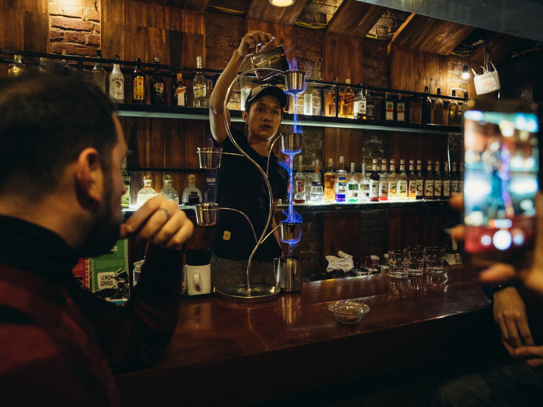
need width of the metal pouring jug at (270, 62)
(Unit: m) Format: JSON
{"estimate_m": 0.10}

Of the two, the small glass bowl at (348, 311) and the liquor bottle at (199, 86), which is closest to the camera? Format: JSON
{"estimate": "small glass bowl"}

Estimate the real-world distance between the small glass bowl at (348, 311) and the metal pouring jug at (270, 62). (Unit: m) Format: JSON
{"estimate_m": 0.99}

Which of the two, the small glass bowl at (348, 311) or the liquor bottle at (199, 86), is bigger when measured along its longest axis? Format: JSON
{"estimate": "liquor bottle"}

